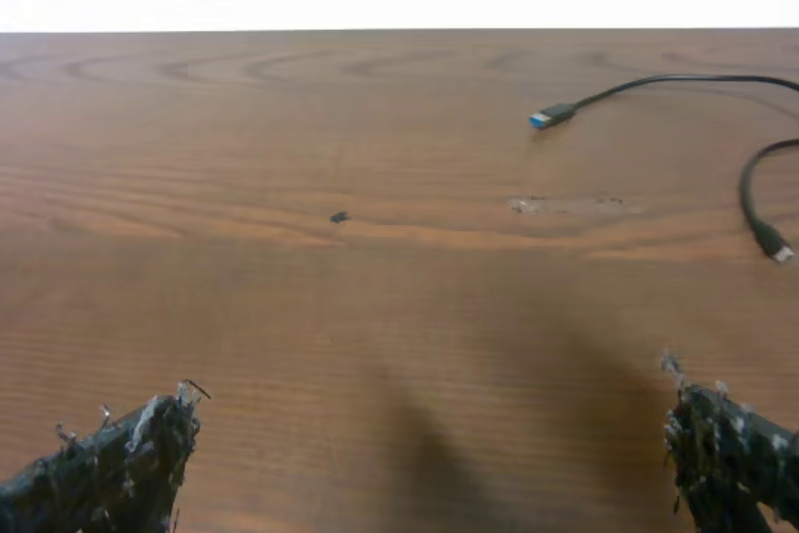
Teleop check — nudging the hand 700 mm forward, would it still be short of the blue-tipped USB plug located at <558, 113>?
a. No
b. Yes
a

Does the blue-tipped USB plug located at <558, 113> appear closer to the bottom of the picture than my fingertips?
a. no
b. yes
a

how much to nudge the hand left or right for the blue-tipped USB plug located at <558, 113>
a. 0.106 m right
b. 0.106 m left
a

